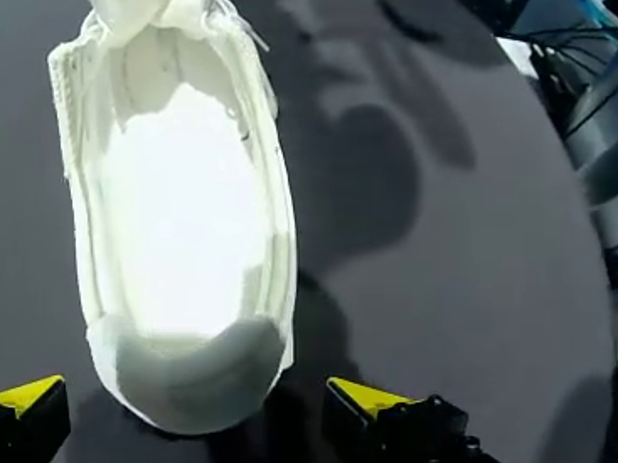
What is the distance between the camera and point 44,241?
0.572 ft

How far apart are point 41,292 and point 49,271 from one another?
0.045ft

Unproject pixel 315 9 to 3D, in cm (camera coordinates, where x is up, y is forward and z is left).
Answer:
(20.0, 28.0, -1.9)

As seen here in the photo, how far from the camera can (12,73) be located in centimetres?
20.9

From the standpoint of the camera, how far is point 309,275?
20.0 cm

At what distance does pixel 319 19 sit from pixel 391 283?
226 millimetres

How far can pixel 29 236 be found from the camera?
0.567 feet

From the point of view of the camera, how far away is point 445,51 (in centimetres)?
29.3

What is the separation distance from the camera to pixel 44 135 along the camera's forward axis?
19.6 centimetres

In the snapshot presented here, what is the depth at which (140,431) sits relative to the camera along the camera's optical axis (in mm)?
155

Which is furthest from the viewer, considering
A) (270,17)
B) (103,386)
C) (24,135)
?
(270,17)

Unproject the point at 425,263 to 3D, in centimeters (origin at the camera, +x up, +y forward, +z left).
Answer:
(-1.9, 21.7, -7.4)

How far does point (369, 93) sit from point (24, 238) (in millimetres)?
262

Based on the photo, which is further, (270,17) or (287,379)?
(270,17)

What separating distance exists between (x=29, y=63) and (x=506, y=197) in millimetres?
410

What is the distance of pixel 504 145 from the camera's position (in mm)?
267

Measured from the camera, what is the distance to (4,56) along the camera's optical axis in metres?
0.214

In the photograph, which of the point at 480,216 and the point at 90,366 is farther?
the point at 480,216

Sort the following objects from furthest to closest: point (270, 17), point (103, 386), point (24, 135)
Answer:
point (270, 17), point (24, 135), point (103, 386)

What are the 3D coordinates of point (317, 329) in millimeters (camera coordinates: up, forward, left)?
(-53, 192, -6)

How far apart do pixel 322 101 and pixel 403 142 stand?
63mm

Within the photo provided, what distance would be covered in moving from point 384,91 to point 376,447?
246mm
